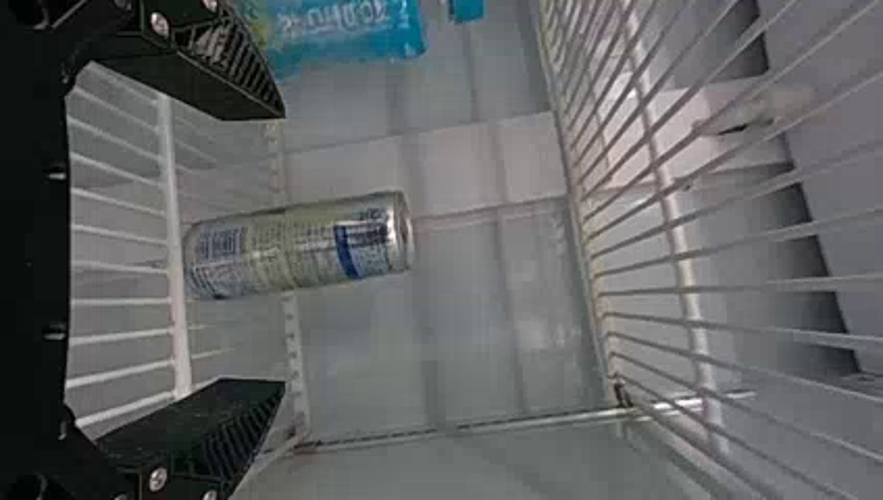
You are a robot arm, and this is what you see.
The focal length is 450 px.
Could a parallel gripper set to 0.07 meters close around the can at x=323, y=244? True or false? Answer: true
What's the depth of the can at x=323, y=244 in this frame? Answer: 263 millimeters
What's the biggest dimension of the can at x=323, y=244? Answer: 135 millimeters
